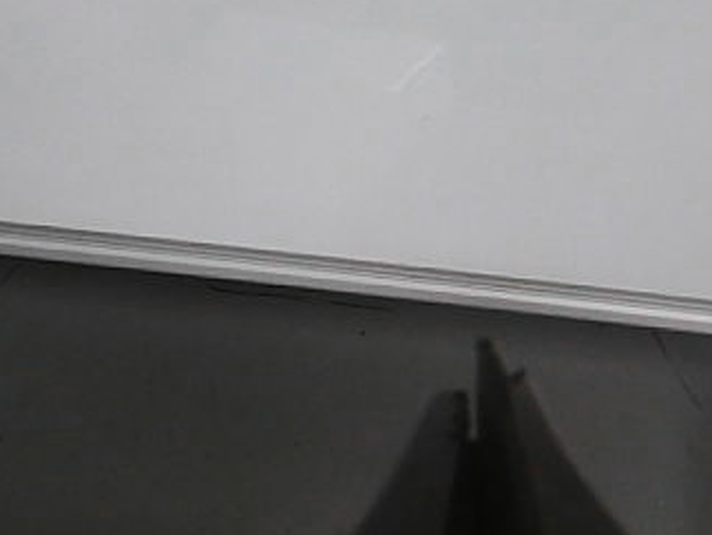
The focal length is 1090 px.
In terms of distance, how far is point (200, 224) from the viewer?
0.475 meters

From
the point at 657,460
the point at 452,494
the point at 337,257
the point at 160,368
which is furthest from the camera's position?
the point at 160,368

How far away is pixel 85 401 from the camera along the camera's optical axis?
1.185 meters

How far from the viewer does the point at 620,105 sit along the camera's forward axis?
15.68 inches

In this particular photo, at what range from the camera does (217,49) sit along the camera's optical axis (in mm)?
418

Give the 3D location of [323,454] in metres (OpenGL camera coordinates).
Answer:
(-0.031, -0.190, -1.144)

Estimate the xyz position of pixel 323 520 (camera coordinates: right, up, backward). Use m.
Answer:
(-0.030, -0.251, -1.123)

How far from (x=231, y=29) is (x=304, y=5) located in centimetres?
3.1

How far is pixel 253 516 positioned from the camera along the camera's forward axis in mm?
1130

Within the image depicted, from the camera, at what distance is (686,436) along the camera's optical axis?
1116mm

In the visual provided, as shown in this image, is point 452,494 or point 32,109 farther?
point 32,109

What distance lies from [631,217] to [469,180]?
6.7cm

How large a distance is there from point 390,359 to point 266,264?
2.291 feet

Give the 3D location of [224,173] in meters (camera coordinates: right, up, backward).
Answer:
(-0.054, 0.039, -0.455)

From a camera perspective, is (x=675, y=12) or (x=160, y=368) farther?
(x=160, y=368)

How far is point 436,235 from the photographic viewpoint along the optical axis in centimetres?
45.4

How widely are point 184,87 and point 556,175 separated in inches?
5.91

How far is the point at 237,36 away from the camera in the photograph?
1.354 ft

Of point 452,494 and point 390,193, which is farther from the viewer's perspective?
point 390,193

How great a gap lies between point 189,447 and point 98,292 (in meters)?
0.200

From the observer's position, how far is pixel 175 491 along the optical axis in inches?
45.10

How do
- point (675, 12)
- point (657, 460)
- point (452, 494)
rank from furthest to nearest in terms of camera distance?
1. point (657, 460)
2. point (675, 12)
3. point (452, 494)

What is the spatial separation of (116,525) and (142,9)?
2.692 ft
